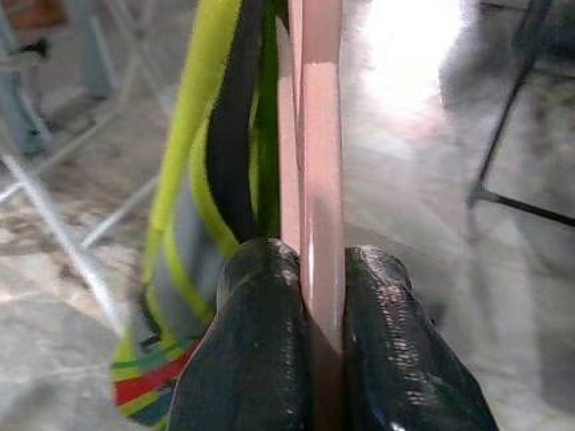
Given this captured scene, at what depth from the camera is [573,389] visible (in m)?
0.928

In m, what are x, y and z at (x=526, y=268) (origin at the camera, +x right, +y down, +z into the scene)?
(0.498, 0.111, 1.120)

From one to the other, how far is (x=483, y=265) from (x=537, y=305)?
0.418ft

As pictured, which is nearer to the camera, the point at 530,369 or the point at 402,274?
the point at 402,274

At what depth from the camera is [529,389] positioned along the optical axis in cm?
92.3

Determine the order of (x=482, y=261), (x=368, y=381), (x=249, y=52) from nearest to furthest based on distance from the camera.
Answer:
(x=368, y=381), (x=249, y=52), (x=482, y=261)

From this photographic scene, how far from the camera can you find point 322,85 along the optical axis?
0.264 feet

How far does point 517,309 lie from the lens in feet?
3.414

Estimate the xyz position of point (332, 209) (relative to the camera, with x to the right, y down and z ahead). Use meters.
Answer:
(0.006, -0.001, 0.075)

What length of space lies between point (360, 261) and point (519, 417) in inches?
37.58

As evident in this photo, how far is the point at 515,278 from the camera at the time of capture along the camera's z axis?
109.8cm

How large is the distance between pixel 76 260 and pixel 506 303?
0.808 metres

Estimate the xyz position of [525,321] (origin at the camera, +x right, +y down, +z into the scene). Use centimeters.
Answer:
(45.3, 20.3, 102.1)

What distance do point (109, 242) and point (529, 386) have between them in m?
0.844

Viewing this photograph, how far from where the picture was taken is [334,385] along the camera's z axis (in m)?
0.068

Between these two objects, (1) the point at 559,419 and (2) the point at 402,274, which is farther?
(1) the point at 559,419

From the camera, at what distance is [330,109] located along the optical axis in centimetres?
8.0

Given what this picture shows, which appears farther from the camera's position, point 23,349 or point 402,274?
point 23,349

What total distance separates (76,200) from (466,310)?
0.861 meters

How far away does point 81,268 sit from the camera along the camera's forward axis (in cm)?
88.2

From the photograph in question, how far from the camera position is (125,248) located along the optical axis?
1088 mm

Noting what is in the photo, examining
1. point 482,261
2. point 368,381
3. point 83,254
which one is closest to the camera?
point 368,381

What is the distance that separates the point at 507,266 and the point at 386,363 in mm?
1151
